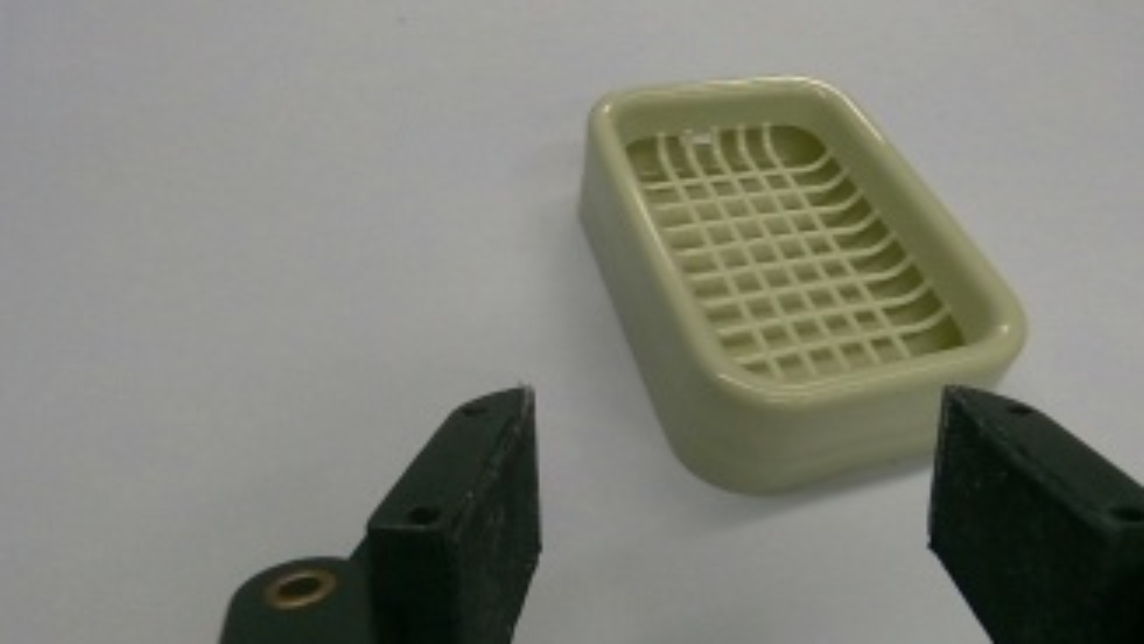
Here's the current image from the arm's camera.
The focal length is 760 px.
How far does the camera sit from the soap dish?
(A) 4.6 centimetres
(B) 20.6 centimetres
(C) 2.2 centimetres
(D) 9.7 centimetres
B
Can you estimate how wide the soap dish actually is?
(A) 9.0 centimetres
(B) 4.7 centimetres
A
